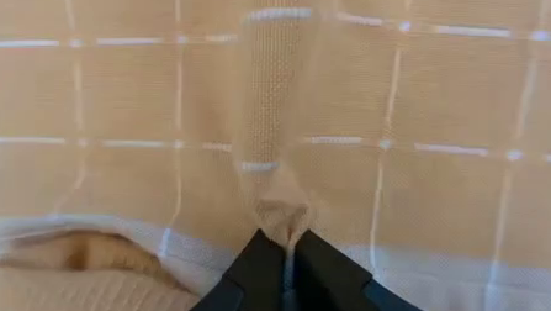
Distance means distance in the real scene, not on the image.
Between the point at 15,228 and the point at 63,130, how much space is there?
1.58 inches

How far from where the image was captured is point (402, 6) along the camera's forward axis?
11.3 cm

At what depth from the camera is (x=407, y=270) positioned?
122 millimetres

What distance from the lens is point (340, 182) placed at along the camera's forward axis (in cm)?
12.1

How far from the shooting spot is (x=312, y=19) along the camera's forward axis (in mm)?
113

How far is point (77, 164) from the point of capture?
0.413 ft

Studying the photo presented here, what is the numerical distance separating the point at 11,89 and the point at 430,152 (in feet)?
0.43

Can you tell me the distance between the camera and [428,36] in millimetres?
114

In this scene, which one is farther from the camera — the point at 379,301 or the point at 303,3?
the point at 303,3

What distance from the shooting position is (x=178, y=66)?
12.0 centimetres

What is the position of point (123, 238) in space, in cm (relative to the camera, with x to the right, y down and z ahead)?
(-5.1, 2.8, 12.8)

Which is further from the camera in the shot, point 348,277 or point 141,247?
point 141,247

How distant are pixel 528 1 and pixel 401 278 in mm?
82

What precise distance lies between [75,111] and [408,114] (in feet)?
0.33

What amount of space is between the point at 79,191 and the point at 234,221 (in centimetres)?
5.4

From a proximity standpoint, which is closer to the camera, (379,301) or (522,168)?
(379,301)

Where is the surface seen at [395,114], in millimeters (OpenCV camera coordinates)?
(33, -11, 117)

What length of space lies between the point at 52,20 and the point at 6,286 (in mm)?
92

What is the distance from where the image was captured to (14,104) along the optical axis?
12.3cm

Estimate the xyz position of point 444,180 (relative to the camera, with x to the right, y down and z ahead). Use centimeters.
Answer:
(4.8, 0.7, 11.9)

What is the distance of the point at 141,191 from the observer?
126 mm
